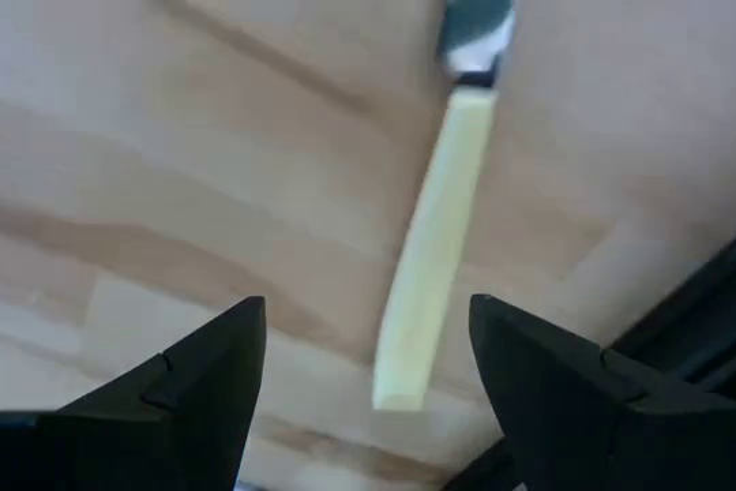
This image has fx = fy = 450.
object width the pale handle at (x=415, y=313) (inches): 0.7
